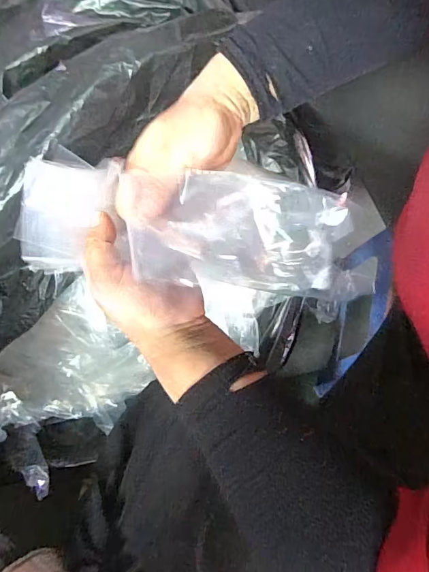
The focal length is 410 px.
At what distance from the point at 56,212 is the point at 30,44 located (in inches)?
17.43

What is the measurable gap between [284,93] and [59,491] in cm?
70.5

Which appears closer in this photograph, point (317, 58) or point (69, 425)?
point (317, 58)

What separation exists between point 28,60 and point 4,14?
13.0cm

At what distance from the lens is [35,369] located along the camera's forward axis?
2.423 feet

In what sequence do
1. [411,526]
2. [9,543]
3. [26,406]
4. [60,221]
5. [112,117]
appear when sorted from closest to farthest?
[411,526]
[60,221]
[112,117]
[9,543]
[26,406]

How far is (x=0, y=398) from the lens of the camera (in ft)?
2.322

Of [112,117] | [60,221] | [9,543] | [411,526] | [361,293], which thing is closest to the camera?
[411,526]

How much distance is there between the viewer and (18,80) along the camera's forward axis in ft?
1.950

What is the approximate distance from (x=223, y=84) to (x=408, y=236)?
0.719 ft

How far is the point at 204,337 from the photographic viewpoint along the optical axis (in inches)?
11.81

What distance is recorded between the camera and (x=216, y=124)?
0.290m

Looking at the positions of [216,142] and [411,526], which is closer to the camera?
[411,526]

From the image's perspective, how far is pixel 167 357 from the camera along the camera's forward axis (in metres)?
0.288

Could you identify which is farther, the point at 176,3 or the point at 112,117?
the point at 176,3

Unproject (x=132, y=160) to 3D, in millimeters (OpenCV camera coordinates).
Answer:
(-61, -93, 301)

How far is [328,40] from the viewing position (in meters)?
0.299

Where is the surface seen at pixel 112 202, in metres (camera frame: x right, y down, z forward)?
(-0.079, -0.064, 0.313)

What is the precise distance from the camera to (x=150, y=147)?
0.932 feet

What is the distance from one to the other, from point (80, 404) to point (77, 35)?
1.989 ft

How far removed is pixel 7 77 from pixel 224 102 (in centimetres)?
45.8

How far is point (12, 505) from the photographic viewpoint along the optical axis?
65.3 centimetres

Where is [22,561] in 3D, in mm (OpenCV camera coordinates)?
(-190, 273, 404)
